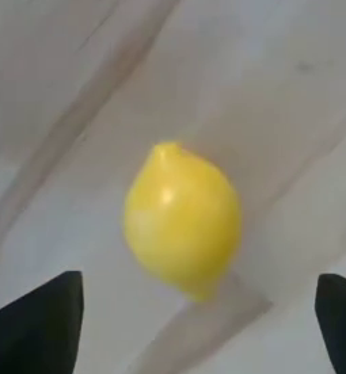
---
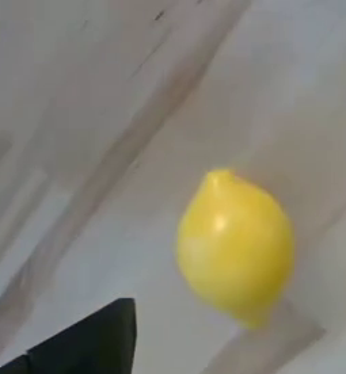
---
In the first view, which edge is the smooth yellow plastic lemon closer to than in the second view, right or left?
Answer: Left
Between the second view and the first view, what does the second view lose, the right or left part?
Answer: Right
